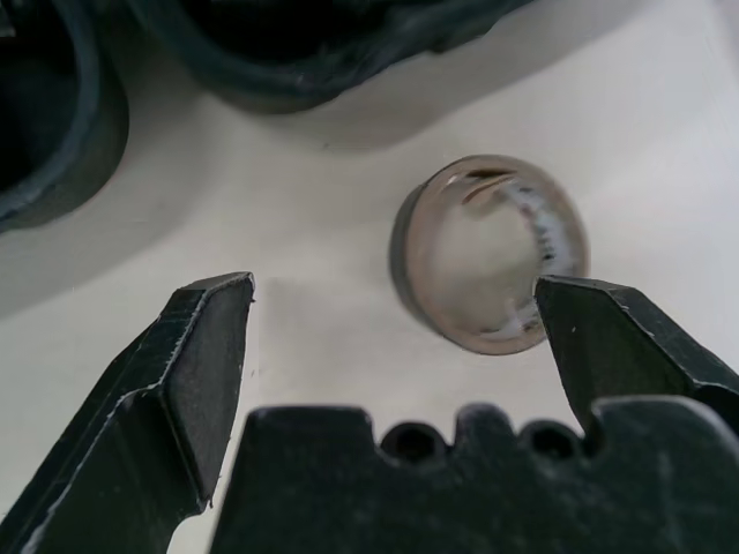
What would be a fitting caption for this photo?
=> A dark gripper reaches toward a small round object on a pale surface.
Could you estimate how far the spot at pixel [150, 465] is from the camera? (Unit: cm) Just the number.
=> 6
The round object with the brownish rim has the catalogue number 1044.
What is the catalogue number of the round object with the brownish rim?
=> It is 1044.
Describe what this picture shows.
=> Two dark gripper jaws are open near a round, brownish-rimmed object on a whitish surface, with dark, hollow, rounded containers at the top left.
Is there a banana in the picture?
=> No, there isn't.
Could you estimate how much farther the point near [491, 254] is from the camera than the spot at pixel [42, 322]? (Unit: cm) Just the number.
=> 2
